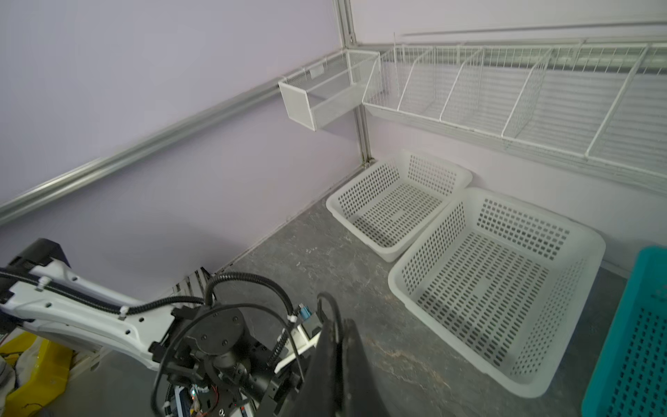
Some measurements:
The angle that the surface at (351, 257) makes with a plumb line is 90°.
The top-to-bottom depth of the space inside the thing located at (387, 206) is 9.8 cm.
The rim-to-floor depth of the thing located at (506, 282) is 10.0 cm.
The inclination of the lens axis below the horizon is 41°.
